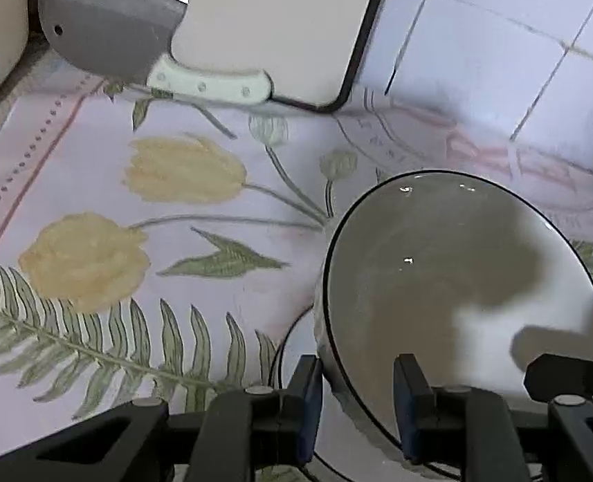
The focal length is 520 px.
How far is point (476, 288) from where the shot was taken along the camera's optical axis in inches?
7.19

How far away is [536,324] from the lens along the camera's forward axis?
176 millimetres

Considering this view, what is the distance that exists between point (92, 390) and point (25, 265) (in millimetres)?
106

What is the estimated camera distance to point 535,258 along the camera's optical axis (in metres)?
0.180

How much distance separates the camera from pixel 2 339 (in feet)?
0.965

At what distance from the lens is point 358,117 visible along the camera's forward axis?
0.479 m

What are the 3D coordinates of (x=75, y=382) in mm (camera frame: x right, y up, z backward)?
(-138, -86, -291)

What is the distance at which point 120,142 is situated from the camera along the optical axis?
1.341ft

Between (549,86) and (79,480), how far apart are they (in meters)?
0.531

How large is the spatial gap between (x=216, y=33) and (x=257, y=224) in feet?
0.605

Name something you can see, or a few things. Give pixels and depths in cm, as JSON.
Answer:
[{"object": "flowered tablecloth", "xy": [106, 248], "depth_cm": 35.0}]

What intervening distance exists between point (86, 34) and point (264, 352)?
337 millimetres

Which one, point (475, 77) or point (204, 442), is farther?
point (475, 77)

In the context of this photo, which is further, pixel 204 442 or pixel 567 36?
pixel 567 36

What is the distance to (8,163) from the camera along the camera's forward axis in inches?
14.73

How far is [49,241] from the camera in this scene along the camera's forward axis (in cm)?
34.4

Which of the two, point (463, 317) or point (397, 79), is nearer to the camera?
point (463, 317)

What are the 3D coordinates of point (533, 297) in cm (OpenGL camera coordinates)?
(8.8, -2.1, -17.8)
